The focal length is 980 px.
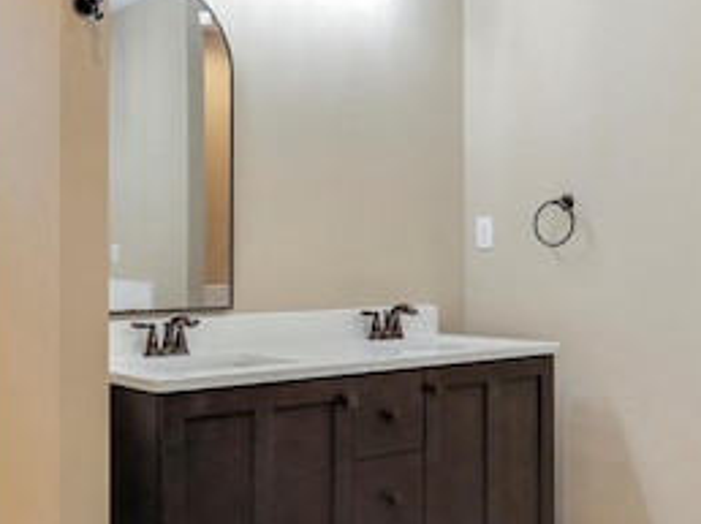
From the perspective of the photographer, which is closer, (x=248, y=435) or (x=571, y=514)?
(x=248, y=435)

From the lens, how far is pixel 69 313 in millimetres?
1983

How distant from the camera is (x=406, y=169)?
3650 millimetres

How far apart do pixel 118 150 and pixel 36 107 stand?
30.9 inches

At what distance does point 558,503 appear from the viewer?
3.58 metres

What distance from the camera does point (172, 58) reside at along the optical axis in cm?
296

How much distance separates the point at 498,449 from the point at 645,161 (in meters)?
1.04

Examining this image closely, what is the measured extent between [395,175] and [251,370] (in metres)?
1.37

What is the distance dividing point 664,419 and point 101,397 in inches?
76.6

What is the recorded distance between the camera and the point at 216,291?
305 centimetres

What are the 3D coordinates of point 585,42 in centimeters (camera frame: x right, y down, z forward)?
(78, -75, 347)

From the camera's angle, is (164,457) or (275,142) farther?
(275,142)

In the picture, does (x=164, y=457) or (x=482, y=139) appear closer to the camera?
(x=164, y=457)

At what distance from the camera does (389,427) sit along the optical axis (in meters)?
2.79

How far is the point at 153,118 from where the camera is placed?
2.90 meters

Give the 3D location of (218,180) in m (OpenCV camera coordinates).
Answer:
(-0.42, -0.26, 3.05)

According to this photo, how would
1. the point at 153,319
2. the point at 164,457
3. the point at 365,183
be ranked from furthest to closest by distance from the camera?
1. the point at 365,183
2. the point at 153,319
3. the point at 164,457

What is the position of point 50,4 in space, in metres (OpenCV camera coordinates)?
(-0.64, -0.55, 1.99)

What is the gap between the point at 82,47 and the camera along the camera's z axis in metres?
1.99

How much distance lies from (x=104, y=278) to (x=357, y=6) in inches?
70.6

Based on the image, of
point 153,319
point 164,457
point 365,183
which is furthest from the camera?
point 365,183

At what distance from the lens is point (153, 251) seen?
2898mm

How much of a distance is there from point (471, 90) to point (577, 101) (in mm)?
471
